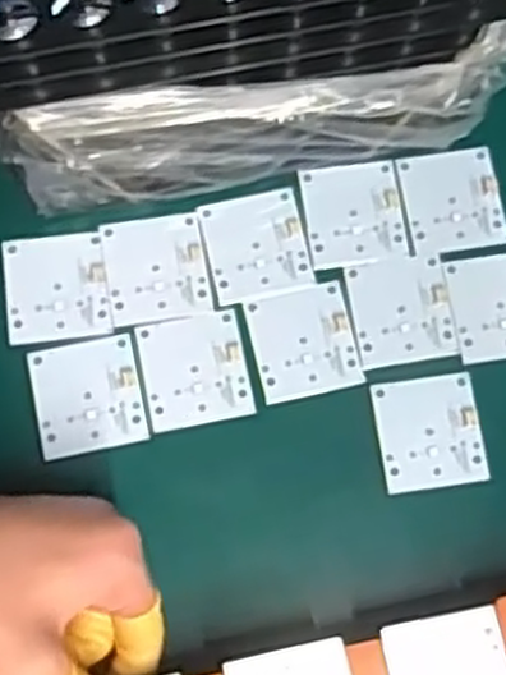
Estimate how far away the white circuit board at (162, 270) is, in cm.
44.5
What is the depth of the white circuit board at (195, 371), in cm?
43.6
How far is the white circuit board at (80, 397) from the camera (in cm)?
43.0
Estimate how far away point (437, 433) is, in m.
0.43
